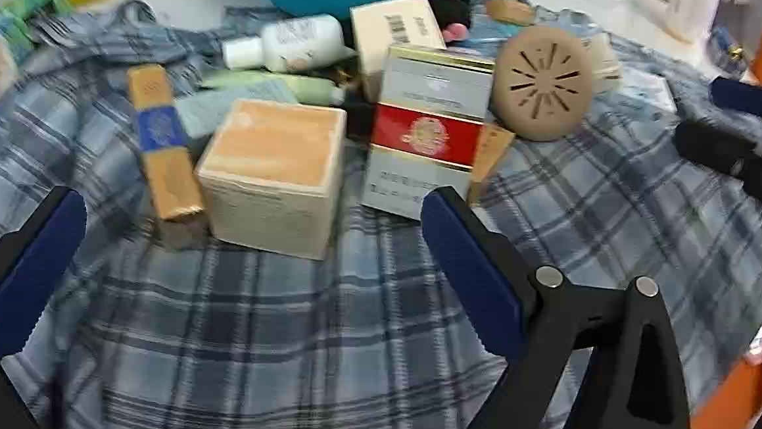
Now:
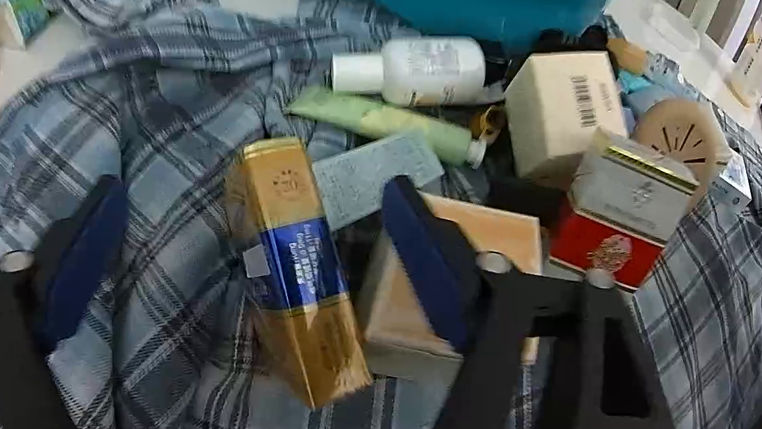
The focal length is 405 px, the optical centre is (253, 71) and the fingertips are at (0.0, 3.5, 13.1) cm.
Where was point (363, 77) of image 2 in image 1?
[248, 54]
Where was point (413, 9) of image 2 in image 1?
[303, 7]
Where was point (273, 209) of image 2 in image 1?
[140, 101]
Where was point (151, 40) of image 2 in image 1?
[99, 46]
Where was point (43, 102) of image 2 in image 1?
[27, 89]
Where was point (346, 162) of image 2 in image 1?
[213, 96]
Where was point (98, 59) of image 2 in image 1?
[63, 60]
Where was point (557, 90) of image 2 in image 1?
[372, 27]
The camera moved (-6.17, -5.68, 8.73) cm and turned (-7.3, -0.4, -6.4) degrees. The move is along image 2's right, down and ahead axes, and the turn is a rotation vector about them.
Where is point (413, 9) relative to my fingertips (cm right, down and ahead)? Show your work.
Same point in image 1: (303, 7)
Lens distortion: too large to triangulate
Depth by eye ≈ 28.7 cm
Right of the camera ≈ 12.1 cm
Down from the camera ≈ -4.7 cm
From the fingertips = (right, down, depth) - fingertips = (12.1, -4.7, 28.7) - (0.0, 3.5, 13.1) = (12.1, -8.2, 15.6) cm
Would the fingertips close on that exact spot? no
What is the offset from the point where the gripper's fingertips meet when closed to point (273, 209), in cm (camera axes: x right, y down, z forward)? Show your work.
Same point in image 1: (140, 101)
Lens distortion: small
Without the rotation = (140, 101) rotated by (7.3, 0.4, 6.4) degrees = (143, 37)
Parallax in y = 37 - 209 = -172 px
Pixels from centre = 37 - 71 = -34 px
Depth = (focal length * move down - pixels from centre * move ahead) / parallax = (405 * (-5.68) - (-34) * 8.73) / (-172) = (-2300.4 - (-296.82)) / (-172) = -2003.58 / (-172) = 11.6 cm
Right of the camera = (x - centre x) * depth / focal length = (273 - 253) * 11.6 / 405 = 0.6 cm
Down from the camera = (y - centre y) * depth / focal length = (209 - 71) * 11.6 / 405 = 4.0 cm
From the fingertips = (right, down, depth) - fingertips = (0.6, 4.0, 11.6) - (0.0, 3.5, 13.1) = (0.6, 0.5, -1.5) cm
Would the fingertips close on that exact spot? yes
